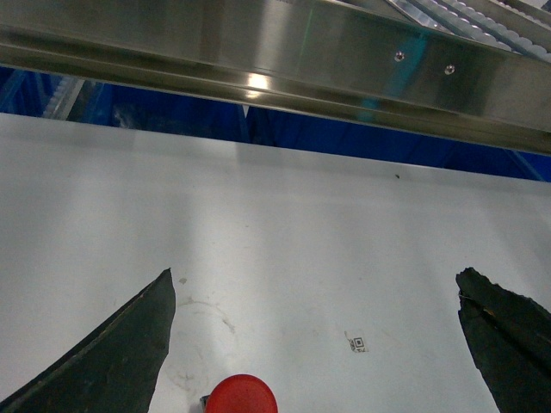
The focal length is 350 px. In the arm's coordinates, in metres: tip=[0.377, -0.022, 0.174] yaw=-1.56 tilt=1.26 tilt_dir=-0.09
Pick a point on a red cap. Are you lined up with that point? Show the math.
Red cap: at (242, 393)
Going straight down, the gripper lands at: (239, 391)
Gap right in the picture ≈ 0.001 m
Gap up in the picture ≈ -0.001 m
Picture right, in the arm's axes = (cos(yaw), sin(yaw)) = (cos(-1.56), sin(-1.56)) = (0.011, -1.000)
Picture up, in the arm's axes = (-sin(yaw), cos(yaw)) = (1.000, 0.011)
Move = gap right × picture right + gap up × picture up = 0.001 × (0.011, -1.000) + (-0.001) × (1.000, 0.011) = (-0.001, -0.001) m
Target = tip + move = (0.377, -0.022) + (-0.001, -0.001) = (0.376, -0.023) m
Length of the move = √((-0.001)² + (-0.001)²) = 0.001 m
Lined up (within 0.02 m)? 0.001 < 0.02, so yes
